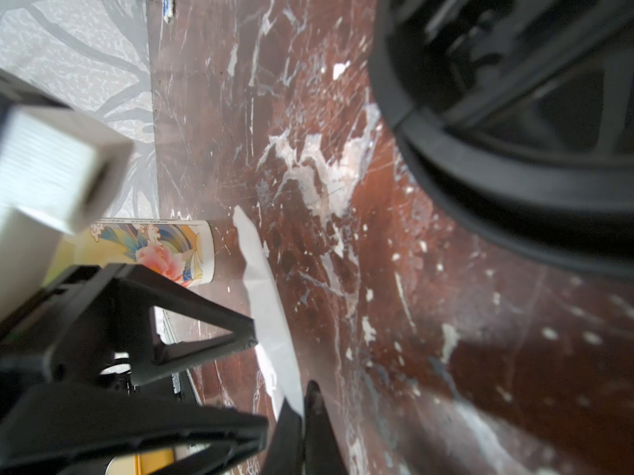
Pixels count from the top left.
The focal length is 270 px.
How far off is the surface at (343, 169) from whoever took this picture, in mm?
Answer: approximately 99 millimetres
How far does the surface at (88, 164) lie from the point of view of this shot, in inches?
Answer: approximately 2.9 inches
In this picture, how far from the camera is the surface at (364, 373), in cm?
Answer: approximately 9.6 centimetres
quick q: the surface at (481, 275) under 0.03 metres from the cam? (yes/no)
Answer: no
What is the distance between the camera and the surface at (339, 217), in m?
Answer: approximately 0.103 metres
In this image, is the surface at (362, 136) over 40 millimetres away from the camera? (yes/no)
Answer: yes
